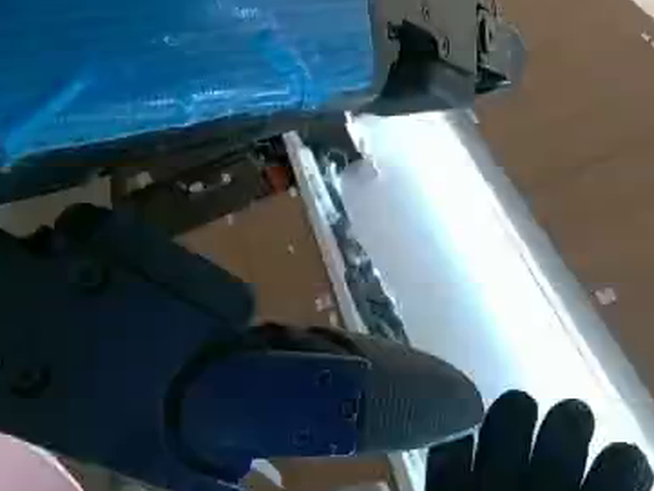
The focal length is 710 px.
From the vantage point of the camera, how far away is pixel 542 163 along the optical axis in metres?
2.60

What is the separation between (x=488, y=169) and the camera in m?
2.74

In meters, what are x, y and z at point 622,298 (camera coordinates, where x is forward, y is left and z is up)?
(2.145, -0.920, -0.164)

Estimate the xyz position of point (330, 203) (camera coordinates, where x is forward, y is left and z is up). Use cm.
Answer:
(308.2, -2.1, 18.1)

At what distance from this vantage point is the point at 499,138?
2.75 metres

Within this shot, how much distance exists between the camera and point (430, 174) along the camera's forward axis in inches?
126.86

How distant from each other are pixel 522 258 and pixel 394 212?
73.0 cm

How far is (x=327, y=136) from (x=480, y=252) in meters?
1.14

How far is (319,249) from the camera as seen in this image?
8.429 feet

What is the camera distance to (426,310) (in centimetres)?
272.8

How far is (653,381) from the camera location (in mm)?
1946

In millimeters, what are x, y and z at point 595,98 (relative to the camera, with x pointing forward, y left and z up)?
(2715, -1060, 580)

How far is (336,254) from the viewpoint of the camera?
8.331 feet

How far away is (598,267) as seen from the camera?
224.0 cm

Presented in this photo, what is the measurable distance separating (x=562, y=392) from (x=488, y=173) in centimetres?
89.1

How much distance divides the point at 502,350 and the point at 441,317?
0.28 metres
